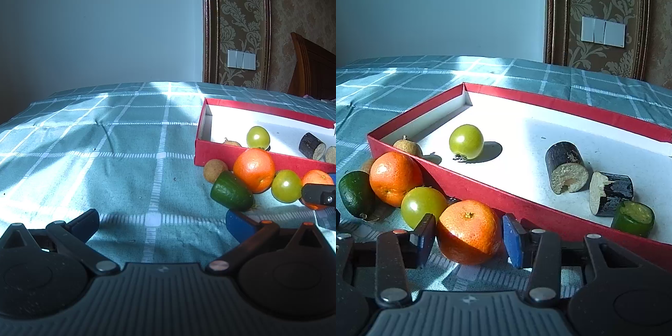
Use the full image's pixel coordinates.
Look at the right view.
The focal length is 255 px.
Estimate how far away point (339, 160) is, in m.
0.269
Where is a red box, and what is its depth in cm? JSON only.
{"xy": [507, 201], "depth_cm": 17.2}
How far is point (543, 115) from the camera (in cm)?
32.1
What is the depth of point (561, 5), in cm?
68.3
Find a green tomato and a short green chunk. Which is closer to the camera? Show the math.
Green tomato: at (467, 141), depth ≈ 24.0 cm
Short green chunk: at (633, 217), depth ≈ 14.3 cm
Depths: 14.3 < 24.0
Answer: short green chunk
